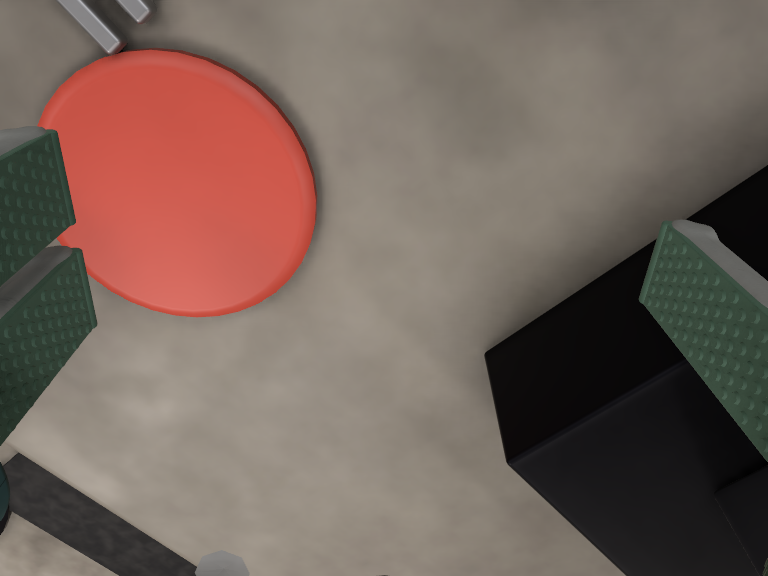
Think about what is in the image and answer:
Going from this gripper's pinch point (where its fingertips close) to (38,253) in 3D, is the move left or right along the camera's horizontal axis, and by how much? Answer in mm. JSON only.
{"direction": "left", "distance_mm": 82}

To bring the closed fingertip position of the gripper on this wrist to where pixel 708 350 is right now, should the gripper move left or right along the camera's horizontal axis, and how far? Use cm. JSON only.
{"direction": "right", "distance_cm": 8.3}

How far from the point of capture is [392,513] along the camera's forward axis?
1.108 ft

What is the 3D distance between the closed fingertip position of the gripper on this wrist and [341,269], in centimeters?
8.9

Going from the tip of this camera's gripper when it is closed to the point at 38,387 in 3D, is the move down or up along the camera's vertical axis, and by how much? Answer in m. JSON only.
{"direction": "down", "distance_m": 0.037}

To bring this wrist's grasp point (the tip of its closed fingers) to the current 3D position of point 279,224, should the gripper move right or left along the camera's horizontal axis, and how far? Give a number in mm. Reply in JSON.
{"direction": "left", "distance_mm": 38}

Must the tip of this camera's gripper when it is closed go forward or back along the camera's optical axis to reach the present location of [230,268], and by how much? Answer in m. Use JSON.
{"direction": "forward", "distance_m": 0.079}

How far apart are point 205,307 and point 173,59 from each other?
10.2cm

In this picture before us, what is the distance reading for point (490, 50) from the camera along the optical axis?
0.715 ft

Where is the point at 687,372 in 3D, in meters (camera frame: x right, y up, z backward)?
(0.100, -0.028, -0.200)

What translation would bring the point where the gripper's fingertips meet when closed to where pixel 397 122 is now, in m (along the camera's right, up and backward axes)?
(0.009, 0.051, -0.056)

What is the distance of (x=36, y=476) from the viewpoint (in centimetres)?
167.3

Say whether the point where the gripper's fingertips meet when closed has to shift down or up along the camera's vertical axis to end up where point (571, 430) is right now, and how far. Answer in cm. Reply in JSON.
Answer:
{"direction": "down", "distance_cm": 6.1}

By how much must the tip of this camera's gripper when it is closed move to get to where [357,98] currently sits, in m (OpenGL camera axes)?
(-0.006, 0.059, -0.052)

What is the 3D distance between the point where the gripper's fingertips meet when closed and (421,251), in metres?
0.09

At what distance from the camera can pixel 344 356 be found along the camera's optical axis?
0.29 meters

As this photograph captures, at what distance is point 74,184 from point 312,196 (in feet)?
0.30

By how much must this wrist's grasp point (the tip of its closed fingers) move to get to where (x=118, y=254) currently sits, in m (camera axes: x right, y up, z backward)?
(-0.106, 0.002, -0.077)

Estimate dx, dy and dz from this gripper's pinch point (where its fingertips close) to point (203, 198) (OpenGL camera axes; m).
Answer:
(-0.067, 0.024, -0.064)

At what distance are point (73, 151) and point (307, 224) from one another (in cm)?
9.2
